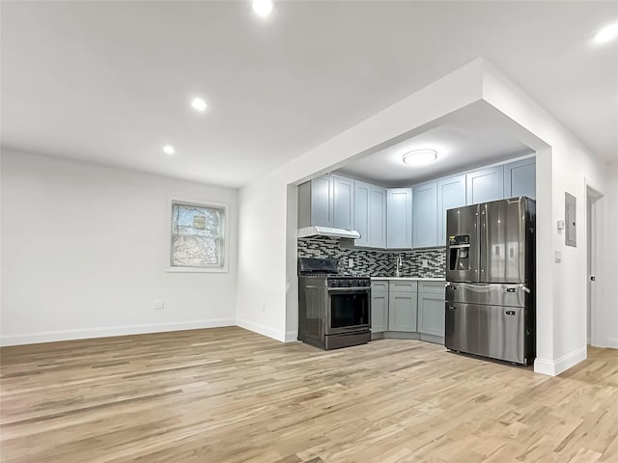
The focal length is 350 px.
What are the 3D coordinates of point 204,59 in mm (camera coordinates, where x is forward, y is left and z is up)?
(2564, 776, 1277)

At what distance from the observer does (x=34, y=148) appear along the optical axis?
175 inches

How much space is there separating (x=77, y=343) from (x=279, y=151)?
3.63m

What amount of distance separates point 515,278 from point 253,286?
12.2 ft

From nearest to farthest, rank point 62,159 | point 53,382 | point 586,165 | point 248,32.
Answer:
point 248,32 < point 53,382 < point 586,165 < point 62,159

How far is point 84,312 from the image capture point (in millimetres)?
4895

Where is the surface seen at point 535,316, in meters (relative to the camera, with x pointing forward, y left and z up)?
(3.68, -2.41, -0.91)

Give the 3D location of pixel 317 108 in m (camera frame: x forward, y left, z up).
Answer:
(3.29, -0.08, 1.17)

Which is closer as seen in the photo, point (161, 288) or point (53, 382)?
point (53, 382)

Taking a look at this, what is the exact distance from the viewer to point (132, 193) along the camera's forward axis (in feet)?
17.7

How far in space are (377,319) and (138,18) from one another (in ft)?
14.3

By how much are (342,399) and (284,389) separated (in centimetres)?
50

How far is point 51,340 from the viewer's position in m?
4.63

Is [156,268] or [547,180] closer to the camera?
[547,180]

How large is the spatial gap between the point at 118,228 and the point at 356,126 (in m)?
3.90

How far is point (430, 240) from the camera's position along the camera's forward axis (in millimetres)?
5297

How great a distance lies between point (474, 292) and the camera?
3.96 meters

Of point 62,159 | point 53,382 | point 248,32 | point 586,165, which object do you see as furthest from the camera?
point 62,159

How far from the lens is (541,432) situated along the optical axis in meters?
2.09

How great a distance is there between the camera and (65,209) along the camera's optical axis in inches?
192

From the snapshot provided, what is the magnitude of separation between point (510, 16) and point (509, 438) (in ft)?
8.21

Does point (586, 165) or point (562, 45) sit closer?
point (562, 45)

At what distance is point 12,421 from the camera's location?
7.23 ft
